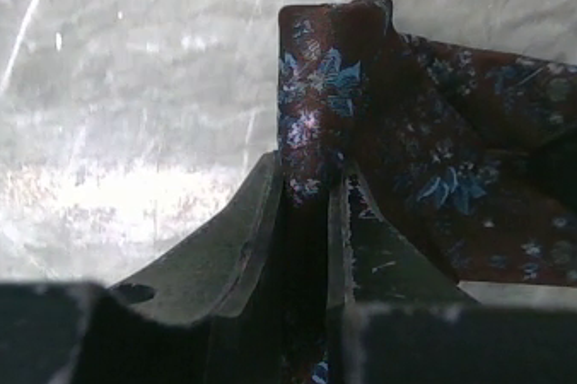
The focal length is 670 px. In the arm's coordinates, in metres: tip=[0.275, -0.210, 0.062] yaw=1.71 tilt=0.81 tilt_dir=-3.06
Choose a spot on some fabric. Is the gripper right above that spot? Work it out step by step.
Fabric: at (437, 123)
Going straight down, the gripper lands at: (314, 141)
Offset right in the picture ≈ 0.033 m
Offset up in the picture ≈ 0.007 m
Picture right, in the arm's axes = (cos(yaw), sin(yaw)) = (cos(1.71), sin(1.71)) = (-0.139, 0.990)
Picture up, in the arm's axes = (-sin(yaw), cos(yaw)) = (-0.990, -0.139)
Move = offset right × picture right + offset up × picture up = 0.033 × (-0.139, 0.990) + 0.007 × (-0.990, -0.139) = (-0.012, 0.032) m
Target = tip + move = (0.275, -0.210) + (-0.012, 0.032) = (0.263, -0.178) m
Length of the move = √((-0.012)² + 0.032²) = 0.034 m
Lined up (within 0.02 m)? 0.034 ≥ 0.02, so no
